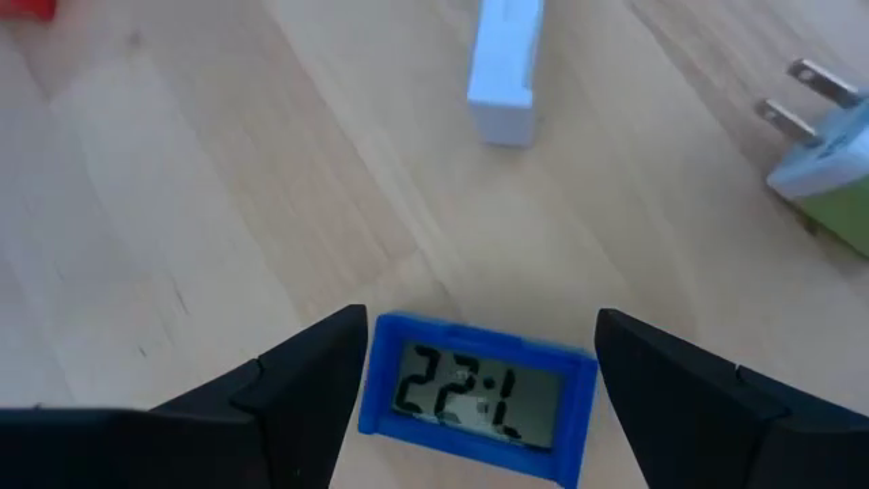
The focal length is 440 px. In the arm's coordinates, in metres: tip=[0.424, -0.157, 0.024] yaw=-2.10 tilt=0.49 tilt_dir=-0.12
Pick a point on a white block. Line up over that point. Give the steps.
White block: pixel (505, 75)
Going straight down, the gripper lands at: (489, 319)
Error right in the image ≈ 0.009 m
Error up in the image ≈ 0.061 m
Image right, in the arm's axes = (cos(yaw), sin(yaw)) = (cos(-2.10), sin(-2.10)) = (-0.505, -0.863)
Image up, in the arm's axes = (-sin(yaw), cos(yaw)) = (0.863, -0.505)
Move = error right * image right + error up * image up = 0.009 * (-0.505, -0.863) + 0.061 * (0.863, -0.505) = (0.048, -0.039) m
Target = tip + move = (0.424, -0.157) + (0.048, -0.039) = (0.472, -0.196) m
Distance to move = sqrt(0.048^2 + (-0.039)^2) = 0.062 m
Lined up already (within 0.02 m)? 0.062 >= 0.02, so no
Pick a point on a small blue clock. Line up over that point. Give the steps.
Small blue clock: pixel (474, 394)
Going straight down, the gripper lands at: (489, 319)
Error right in the image ≈ -0.004 m
Error up in the image ≈ -0.021 m
Image right, in the arm's axes = (cos(yaw), sin(yaw)) = (cos(-2.10), sin(-2.10)) = (-0.505, -0.863)
Image up, in the arm's axes = (-sin(yaw), cos(yaw)) = (0.863, -0.505)
Move = error right * image right + error up * image up = -0.004 * (-0.505, -0.863) + (-0.021) * (0.863, -0.505) = (-0.016, 0.014) m
Target = tip + move = (0.424, -0.157) + (-0.016, 0.014) = (0.408, -0.143) m
Distance to move = sqrt((-0.016)^2 + 0.014^2) = 0.021 m
Lined up already (within 0.02 m)? 0.021 >= 0.02, so no
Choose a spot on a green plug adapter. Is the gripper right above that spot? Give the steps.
Green plug adapter: pixel (828, 150)
Going straight down, the gripper lands at: (489, 319)
Error right in the image ≈ 0.082 m
Error up in the image ≈ 0.041 m
Image right, in the arm's axes = (cos(yaw), sin(yaw)) = (cos(-2.10), sin(-2.10)) = (-0.505, -0.863)
Image up, in the arm's axes = (-sin(yaw), cos(yaw)) = (0.863, -0.505)
Move = error right * image right + error up * image up = 0.082 * (-0.505, -0.863) + 0.041 * (0.863, -0.505) = (-0.006, -0.091) m
Target = tip + move = (0.424, -0.157) + (-0.006, -0.091) = (0.418, -0.248) m
Distance to move = sqrt((-0.006)^2 + (-0.091)^2) = 0.091 m
Lined up (within 0.02 m)? 0.091 >= 0.02, so no
